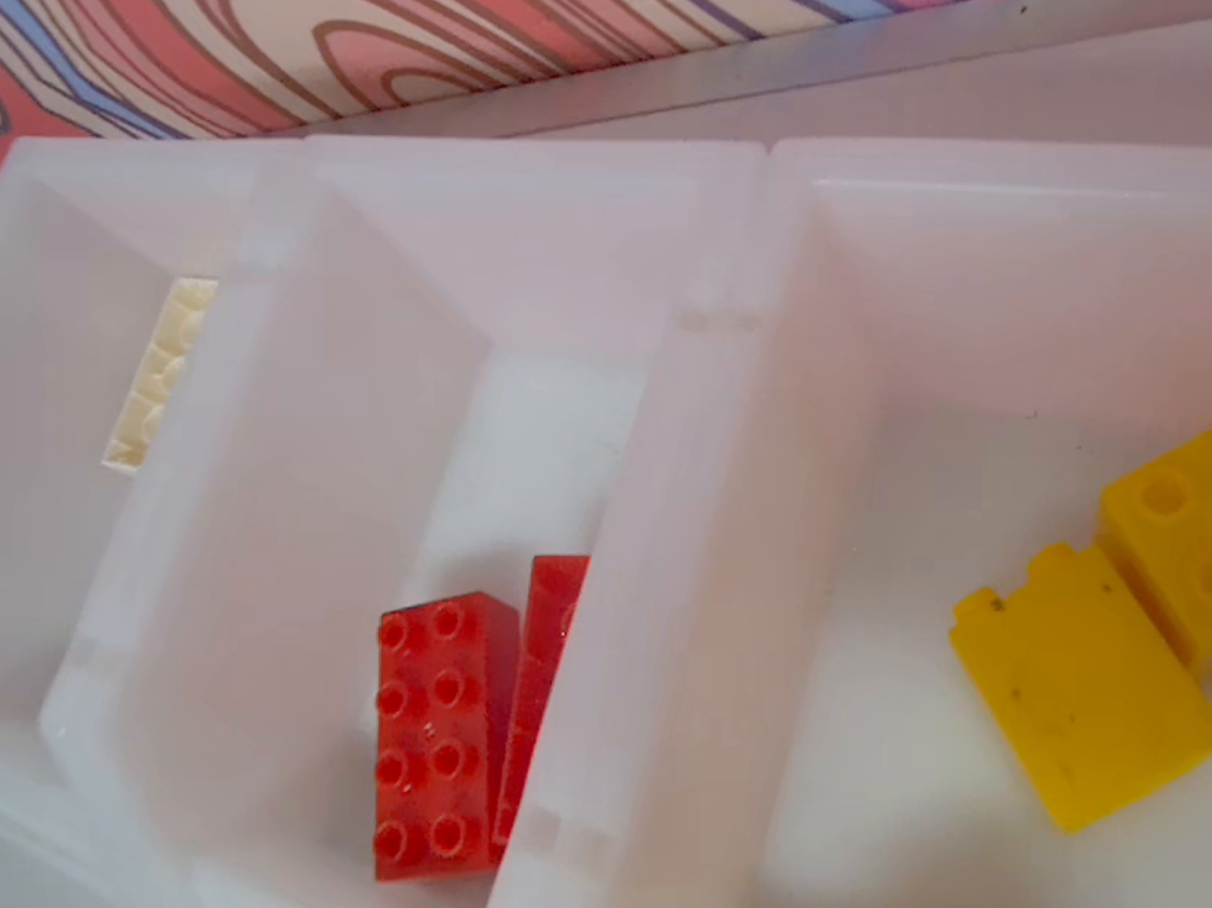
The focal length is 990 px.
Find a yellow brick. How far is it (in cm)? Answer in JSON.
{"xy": [1105, 719], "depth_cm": 17.6}
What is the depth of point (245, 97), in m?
0.398
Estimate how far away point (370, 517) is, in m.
0.268
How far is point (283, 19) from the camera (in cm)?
35.9
